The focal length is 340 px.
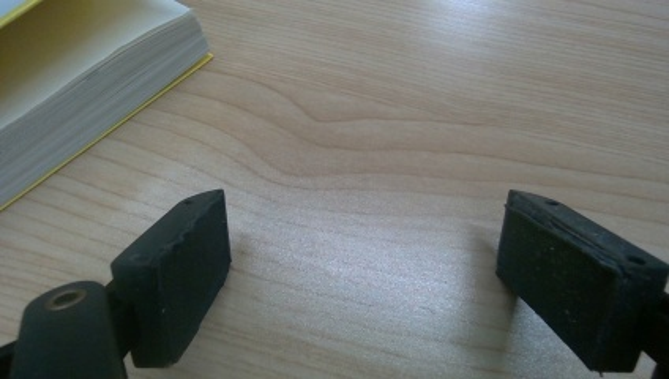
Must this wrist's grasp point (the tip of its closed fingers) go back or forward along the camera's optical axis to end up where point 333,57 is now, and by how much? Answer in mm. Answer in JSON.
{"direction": "forward", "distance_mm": 33}

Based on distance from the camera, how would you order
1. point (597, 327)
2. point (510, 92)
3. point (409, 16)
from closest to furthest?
point (597, 327) < point (510, 92) < point (409, 16)

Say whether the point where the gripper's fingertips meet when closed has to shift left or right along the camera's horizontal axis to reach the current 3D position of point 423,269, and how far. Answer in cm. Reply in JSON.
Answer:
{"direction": "right", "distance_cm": 1.8}

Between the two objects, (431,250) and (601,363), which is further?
(431,250)

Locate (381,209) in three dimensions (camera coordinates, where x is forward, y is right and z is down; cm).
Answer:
(11.2, 1.5, 0.7)

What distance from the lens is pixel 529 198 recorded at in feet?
0.26

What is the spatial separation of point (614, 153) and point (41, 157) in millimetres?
196

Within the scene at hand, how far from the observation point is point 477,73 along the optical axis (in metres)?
0.14

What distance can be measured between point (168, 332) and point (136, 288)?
0.01m

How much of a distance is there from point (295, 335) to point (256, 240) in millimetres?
31

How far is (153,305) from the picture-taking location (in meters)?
0.06

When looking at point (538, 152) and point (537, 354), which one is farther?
point (538, 152)

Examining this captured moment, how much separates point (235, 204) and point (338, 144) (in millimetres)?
41

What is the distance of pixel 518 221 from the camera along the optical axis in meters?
0.08

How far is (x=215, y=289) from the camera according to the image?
0.294ft

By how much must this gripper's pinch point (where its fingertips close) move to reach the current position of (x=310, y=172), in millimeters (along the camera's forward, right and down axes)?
(6, -17, -12)

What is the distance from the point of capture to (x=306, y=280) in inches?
3.98

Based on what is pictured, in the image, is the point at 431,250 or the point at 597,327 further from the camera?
the point at 431,250

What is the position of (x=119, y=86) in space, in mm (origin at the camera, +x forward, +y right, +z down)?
(119, -75, -36)

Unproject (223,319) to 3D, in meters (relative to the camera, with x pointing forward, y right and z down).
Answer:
(0.096, -0.031, 0.037)

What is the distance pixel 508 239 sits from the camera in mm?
82

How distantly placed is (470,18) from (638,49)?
0.07 metres

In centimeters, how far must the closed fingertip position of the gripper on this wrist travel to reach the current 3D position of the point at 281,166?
3.1

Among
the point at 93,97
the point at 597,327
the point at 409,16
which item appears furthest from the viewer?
the point at 409,16

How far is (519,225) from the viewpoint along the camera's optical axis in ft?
0.26

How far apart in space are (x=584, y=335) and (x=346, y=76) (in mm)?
114

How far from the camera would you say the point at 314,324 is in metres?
0.10
